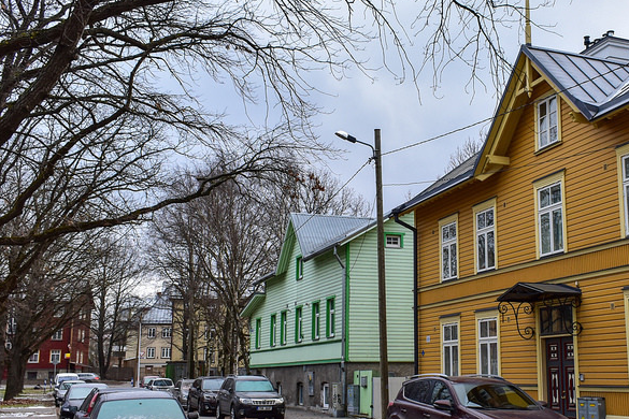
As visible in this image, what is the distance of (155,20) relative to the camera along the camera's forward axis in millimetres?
8629

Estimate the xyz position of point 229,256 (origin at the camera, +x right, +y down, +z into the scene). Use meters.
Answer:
(-4.93, 2.77, 45.80)

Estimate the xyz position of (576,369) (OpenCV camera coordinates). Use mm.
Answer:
(5790, 3539, 16223)

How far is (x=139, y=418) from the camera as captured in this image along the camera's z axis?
1348 centimetres

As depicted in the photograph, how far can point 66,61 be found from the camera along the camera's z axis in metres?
7.44

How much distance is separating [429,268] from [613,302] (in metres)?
9.16

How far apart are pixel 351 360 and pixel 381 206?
11225 millimetres

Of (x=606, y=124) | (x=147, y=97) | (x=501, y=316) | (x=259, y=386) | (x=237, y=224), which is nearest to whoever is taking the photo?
(x=147, y=97)

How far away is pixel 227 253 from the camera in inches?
1801

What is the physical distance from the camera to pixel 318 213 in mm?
45252

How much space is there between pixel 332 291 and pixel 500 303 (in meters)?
14.7

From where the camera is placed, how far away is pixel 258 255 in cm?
4714

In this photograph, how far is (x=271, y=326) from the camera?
4276cm

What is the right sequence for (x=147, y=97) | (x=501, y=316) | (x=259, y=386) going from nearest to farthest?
(x=147, y=97), (x=501, y=316), (x=259, y=386)

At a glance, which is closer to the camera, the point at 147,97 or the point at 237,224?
the point at 147,97

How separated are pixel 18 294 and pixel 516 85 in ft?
65.8

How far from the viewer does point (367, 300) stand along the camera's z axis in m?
31.5

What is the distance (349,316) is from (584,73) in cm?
1607

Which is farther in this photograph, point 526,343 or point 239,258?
point 239,258

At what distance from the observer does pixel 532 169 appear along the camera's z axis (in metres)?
18.6

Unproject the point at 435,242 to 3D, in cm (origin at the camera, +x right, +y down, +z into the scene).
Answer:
(385, 104, 2383)

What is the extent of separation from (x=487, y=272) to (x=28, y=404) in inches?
1232
